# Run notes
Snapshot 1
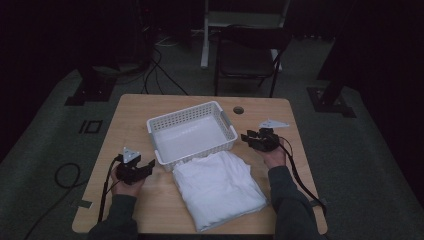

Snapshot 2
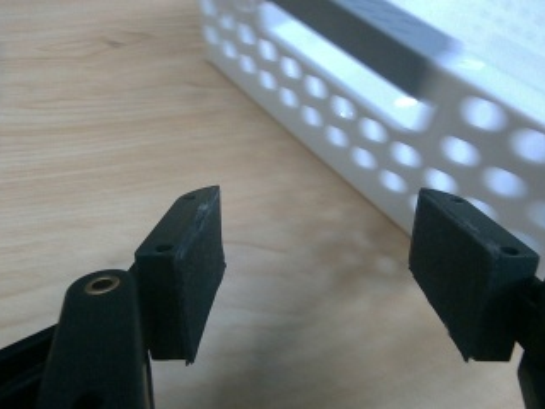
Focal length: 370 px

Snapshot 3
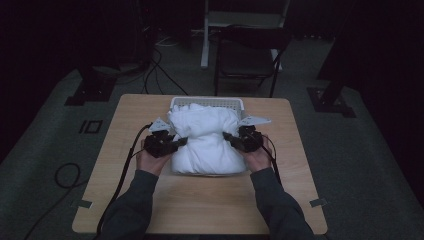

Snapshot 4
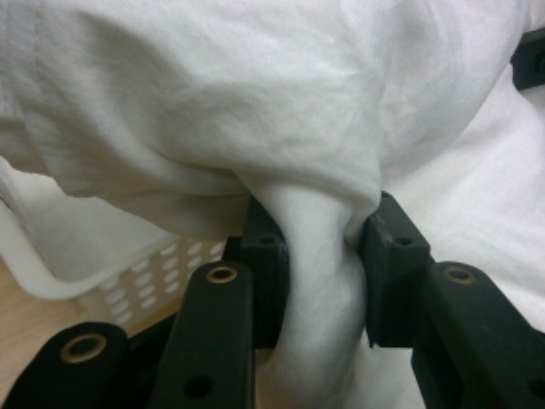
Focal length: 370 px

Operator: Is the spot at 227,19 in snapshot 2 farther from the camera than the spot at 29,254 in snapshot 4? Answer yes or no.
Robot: yes
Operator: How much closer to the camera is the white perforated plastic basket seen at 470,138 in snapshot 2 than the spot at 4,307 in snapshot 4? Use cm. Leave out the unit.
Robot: 11.0
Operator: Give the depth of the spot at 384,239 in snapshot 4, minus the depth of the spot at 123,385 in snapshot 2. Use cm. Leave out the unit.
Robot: 2.8
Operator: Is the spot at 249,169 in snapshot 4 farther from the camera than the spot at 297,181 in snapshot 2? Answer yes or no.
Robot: no
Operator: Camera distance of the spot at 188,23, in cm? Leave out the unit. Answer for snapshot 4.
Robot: 7.0
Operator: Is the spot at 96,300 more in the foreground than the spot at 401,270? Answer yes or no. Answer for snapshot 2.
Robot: yes
